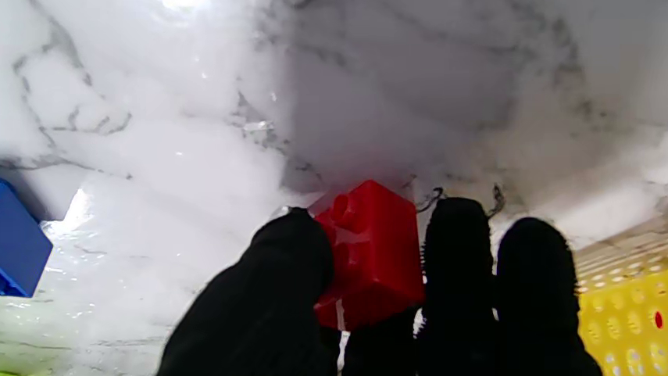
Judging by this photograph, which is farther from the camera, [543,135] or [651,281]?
[651,281]

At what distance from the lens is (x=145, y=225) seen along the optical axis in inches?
5.51

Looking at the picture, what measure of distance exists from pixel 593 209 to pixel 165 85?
0.123m

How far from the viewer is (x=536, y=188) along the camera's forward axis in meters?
0.120

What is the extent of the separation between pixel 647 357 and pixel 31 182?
0.191m

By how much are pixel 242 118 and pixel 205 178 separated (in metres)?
0.026

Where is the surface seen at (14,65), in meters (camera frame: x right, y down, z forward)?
(-0.066, -0.025, 0.096)

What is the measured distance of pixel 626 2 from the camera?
0.079 metres

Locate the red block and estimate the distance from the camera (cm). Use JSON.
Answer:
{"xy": [369, 252], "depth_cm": 10.3}

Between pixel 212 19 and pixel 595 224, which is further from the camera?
pixel 595 224

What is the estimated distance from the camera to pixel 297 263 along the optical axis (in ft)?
0.268

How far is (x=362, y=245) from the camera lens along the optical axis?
105 millimetres

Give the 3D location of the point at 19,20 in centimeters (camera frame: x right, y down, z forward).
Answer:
(-5.9, -3.1, 8.8)

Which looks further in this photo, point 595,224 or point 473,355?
point 595,224

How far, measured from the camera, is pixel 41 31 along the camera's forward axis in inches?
3.53

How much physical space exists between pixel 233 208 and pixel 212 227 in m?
0.013

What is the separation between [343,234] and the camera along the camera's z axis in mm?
111

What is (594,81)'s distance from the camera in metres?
0.093
